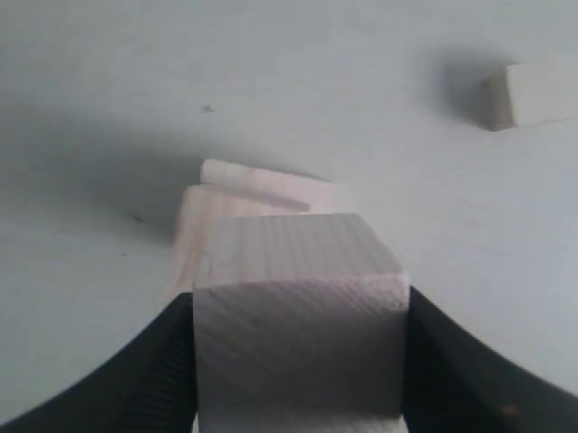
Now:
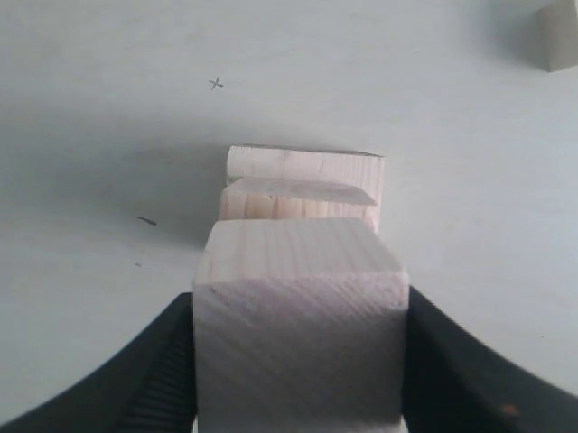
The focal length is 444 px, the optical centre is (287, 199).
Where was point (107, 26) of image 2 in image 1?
[123, 50]
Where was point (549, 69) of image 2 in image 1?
[491, 129]
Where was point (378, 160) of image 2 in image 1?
[327, 183]
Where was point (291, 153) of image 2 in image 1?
[256, 170]
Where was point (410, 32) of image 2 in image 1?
[375, 85]
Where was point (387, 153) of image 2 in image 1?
[347, 184]
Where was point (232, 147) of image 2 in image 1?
[207, 160]
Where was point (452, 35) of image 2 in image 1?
[410, 91]
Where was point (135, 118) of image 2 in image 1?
[134, 129]
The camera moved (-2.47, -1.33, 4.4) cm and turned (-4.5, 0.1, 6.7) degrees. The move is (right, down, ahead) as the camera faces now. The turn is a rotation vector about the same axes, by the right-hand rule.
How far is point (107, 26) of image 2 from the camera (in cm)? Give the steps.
Match in image 1: (123, 50)
Lens distortion: small
Corrected for the turn = (123, 50) rotated by (4.5, -0.1, -6.7) degrees = (99, 31)
Shift in x = 99 - 107 = -8 px, too small to triangulate
Estimated depth ≈ 29.6 cm
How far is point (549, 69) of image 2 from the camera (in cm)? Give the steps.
Match in image 1: (491, 129)
Lens distortion: small
Corrected for the turn = (491, 129) rotated by (4.5, -0.1, -6.7) degrees = (482, 69)
Shift in x = 482 - 549 = -67 px
Pixels from centre = 482 - 287 = 195 px
Depth = (focal length × move right - pixels from centre × move ahead) / shift = (444 × (-2.47) - 195 × 4.4) / (-67) = (-1096.68 - 858) / (-67) = -1954.68 / (-67) = 29.2 cm
